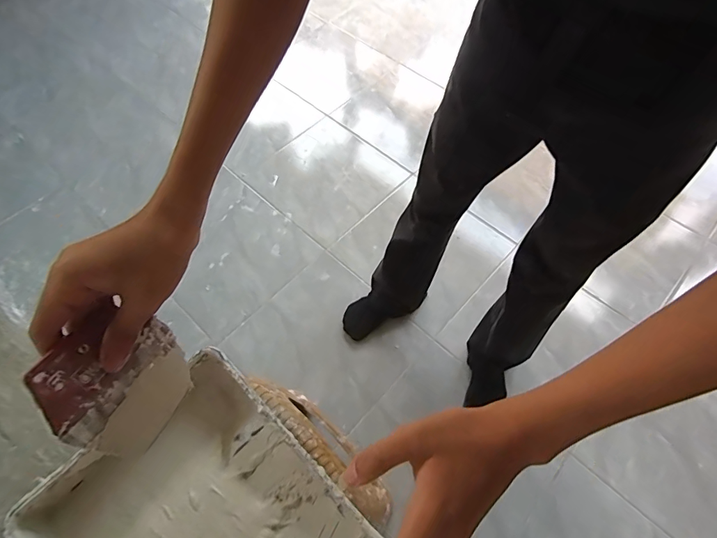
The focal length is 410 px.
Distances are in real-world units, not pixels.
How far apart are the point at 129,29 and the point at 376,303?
60.48 inches

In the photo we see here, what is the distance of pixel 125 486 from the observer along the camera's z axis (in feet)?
1.740

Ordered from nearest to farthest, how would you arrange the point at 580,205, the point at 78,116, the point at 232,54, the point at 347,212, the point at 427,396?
1. the point at 232,54
2. the point at 580,205
3. the point at 427,396
4. the point at 347,212
5. the point at 78,116

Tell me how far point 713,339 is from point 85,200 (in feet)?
4.836

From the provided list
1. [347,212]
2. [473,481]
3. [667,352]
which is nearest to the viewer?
[667,352]

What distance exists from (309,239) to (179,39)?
3.567 ft

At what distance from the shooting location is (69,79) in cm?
151.1

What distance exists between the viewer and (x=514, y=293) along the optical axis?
31.91 inches

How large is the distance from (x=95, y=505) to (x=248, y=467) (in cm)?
19.0

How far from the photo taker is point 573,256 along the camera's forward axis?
650mm

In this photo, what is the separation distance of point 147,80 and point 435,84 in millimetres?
1052

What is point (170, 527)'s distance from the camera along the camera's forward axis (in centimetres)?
47.7

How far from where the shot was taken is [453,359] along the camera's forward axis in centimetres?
106.1

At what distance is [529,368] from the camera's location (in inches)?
41.34

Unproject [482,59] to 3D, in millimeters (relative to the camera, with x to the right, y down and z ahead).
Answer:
(153, -258, 509)

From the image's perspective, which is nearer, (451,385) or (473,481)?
(473,481)

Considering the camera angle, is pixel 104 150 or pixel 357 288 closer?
pixel 357 288

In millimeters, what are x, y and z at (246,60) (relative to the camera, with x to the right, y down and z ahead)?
(-81, -150, 298)

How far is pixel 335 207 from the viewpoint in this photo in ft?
4.198

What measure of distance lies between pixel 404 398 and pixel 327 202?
0.631 meters

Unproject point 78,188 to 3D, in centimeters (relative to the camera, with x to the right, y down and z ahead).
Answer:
(-86.5, -24.8, 127.3)

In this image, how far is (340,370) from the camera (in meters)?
1.030

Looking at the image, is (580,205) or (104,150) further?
(104,150)
